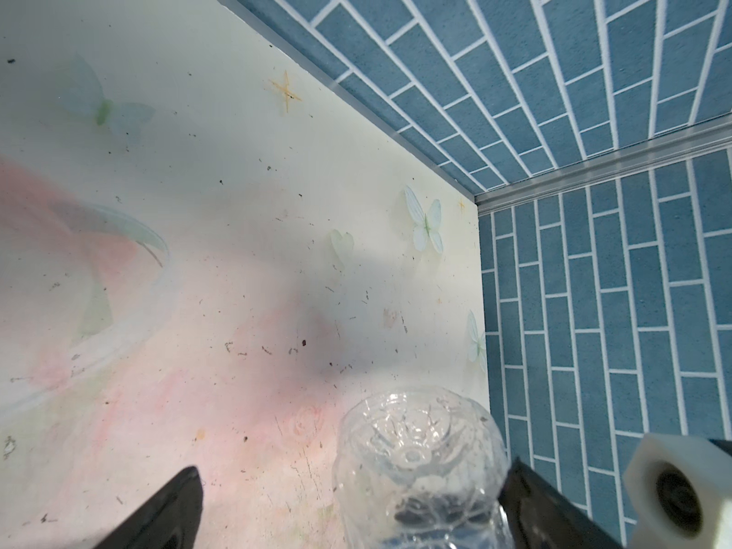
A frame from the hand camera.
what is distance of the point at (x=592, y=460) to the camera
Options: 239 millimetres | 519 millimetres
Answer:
519 millimetres
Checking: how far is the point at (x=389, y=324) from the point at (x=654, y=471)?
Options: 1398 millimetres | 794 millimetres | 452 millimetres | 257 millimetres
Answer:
257 millimetres
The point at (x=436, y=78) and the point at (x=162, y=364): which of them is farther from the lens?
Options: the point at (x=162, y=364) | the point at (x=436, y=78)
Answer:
the point at (x=436, y=78)
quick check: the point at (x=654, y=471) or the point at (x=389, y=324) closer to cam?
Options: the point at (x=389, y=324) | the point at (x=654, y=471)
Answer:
the point at (x=654, y=471)
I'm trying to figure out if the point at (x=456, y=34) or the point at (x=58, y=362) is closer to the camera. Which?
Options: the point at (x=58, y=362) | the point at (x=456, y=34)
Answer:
the point at (x=58, y=362)
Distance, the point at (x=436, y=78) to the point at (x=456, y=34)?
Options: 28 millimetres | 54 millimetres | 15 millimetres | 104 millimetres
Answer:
54 millimetres
